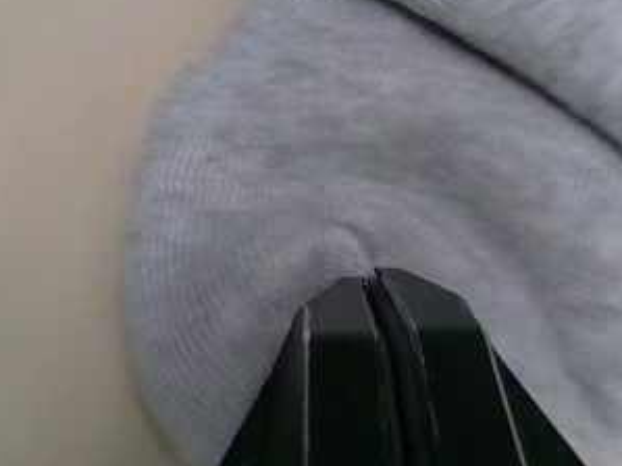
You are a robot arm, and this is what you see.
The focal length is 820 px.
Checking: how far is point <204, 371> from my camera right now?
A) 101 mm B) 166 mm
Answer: A)
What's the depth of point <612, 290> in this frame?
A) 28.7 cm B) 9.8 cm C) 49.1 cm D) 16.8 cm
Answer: B)
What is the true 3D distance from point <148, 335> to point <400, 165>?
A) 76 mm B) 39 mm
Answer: B)
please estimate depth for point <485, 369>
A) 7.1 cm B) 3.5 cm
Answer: A)
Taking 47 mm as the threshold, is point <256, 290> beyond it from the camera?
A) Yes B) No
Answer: A)
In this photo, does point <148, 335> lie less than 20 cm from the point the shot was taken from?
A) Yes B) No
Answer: A)
